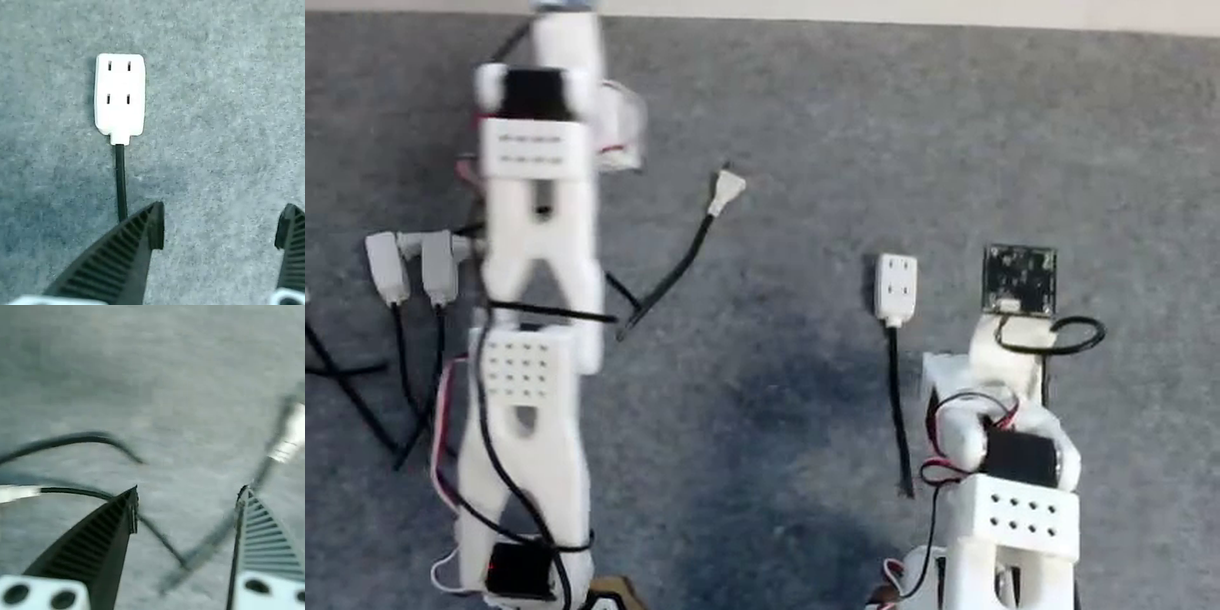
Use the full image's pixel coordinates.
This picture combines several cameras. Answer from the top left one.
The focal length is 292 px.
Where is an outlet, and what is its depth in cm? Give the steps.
Location: (120, 97)
Edge pixels: (119, 54), (119, 144)
Apparent span = 144 − 54 = 90 px
Physical span ≈ 5.5 cm
Distance from the camera = focal length × physical span ÷ apparent span = 292 × 5.5 ÷ 90 = 17.8 cm
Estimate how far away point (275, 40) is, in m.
0.212
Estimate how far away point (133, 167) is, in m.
0.187
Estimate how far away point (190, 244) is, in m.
0.179
